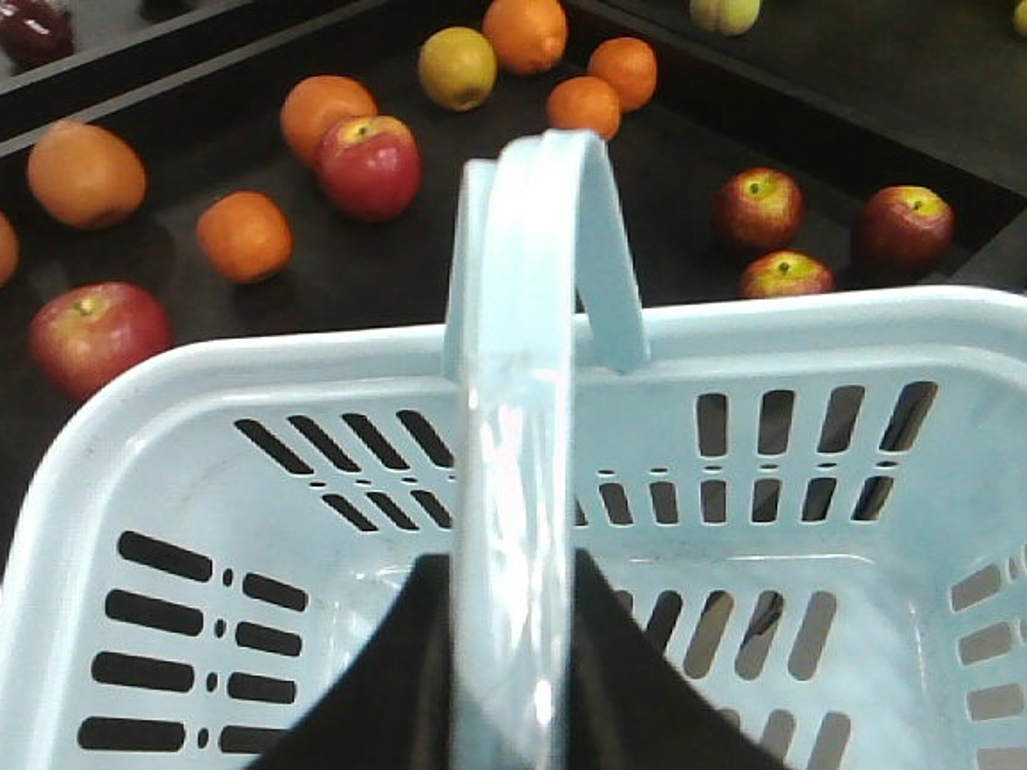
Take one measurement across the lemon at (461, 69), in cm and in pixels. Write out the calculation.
Actual size ~ 8.2 cm
Edges: (418, 69), (496, 69)
Apparent size = 496 - 418 = 78 px
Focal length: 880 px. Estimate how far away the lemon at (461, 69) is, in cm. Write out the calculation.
Distance = focal length * actual size / apparent size = 880 * 8.2 / 78 = 92.5 cm
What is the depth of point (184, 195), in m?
0.867
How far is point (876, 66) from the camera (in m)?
0.982
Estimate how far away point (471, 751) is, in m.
0.088
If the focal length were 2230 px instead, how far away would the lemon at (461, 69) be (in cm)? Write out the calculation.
Distance = focal length * actual size / apparent size = 2230 * 8.2 / 78 = 234.4 cm
